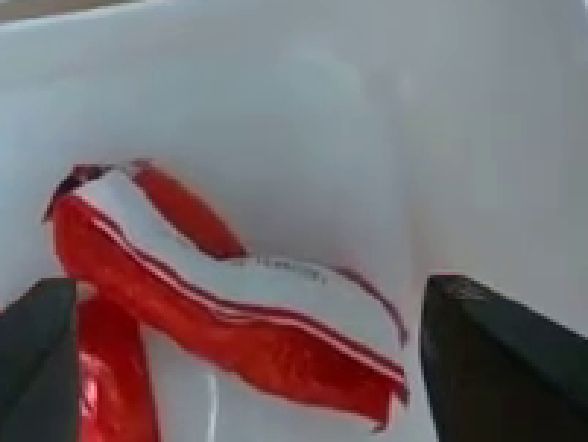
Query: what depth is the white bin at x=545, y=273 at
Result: 6.8 in
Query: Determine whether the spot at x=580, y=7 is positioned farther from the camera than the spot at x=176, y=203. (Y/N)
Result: N
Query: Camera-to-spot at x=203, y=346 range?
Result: 7.5 in
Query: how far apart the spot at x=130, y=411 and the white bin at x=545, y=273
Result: 3.3 in
